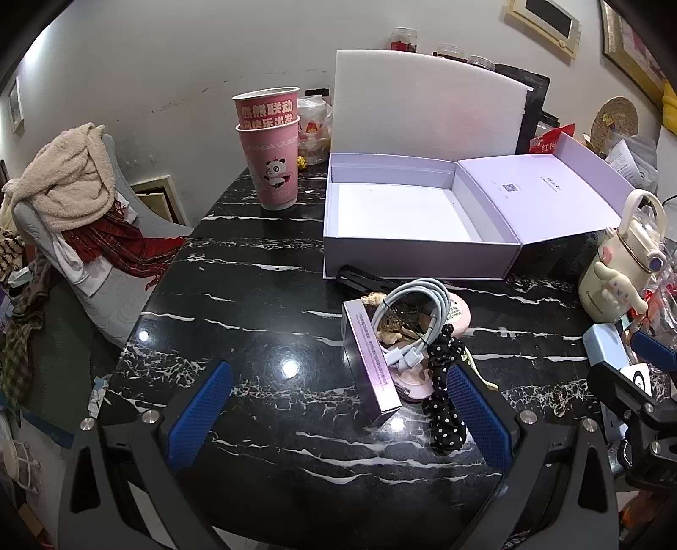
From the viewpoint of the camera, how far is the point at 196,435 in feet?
0.229

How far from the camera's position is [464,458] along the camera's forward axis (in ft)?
0.509

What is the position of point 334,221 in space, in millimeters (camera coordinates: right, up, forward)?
(-4, 86, 338)

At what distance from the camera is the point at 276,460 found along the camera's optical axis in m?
0.161

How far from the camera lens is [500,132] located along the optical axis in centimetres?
32.6

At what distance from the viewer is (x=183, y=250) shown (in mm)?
316

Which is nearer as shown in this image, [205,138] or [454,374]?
[454,374]

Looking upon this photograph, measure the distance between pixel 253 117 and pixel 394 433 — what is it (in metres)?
0.354

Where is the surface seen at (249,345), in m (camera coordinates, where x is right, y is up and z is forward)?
(-0.082, -0.055, 0.226)

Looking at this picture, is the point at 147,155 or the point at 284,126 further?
the point at 147,155

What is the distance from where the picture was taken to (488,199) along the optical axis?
29.3 centimetres

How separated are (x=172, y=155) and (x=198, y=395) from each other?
912 millimetres

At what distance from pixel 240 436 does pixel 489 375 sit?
222 millimetres

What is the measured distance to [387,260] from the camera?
0.844 ft

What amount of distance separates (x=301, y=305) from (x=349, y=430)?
128 millimetres

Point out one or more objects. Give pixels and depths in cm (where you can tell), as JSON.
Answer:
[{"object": "purple carton", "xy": [372, 363], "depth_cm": 16.4}, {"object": "polka-dot scrunchie", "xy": [444, 393]}, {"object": "pink round case", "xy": [458, 315], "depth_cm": 22.0}, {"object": "black marble table", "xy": [253, 296], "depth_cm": 26.4}, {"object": "coiled white cable", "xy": [418, 313]}, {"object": "cream character bottle", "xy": [622, 262]}]

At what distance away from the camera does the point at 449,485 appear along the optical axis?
0.465 feet
